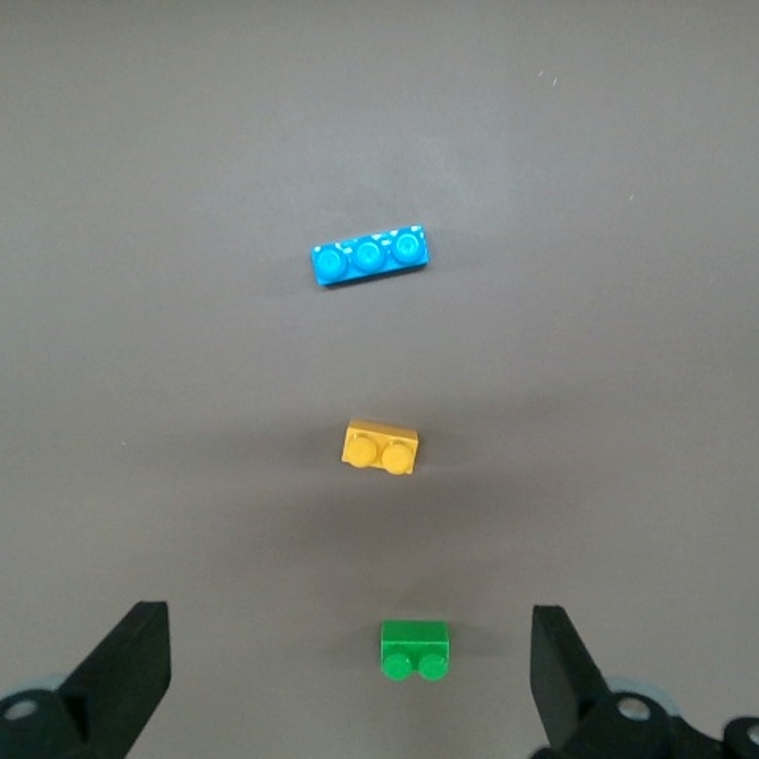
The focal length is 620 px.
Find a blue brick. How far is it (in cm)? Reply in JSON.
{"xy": [370, 255], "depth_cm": 49.6}
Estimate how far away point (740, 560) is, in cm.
58.9
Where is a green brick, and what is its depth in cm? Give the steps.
Position in the image: (413, 649)
Endpoints: (380, 650), (449, 650)
Size in the image = 449 - 380 = 69 px
Real size ≈ 6.4 cm
Depth = focal length · real size / size in the image = 620 · 6.4 / 69 = 57.5 cm
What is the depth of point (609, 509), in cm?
57.9
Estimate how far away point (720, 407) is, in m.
0.56
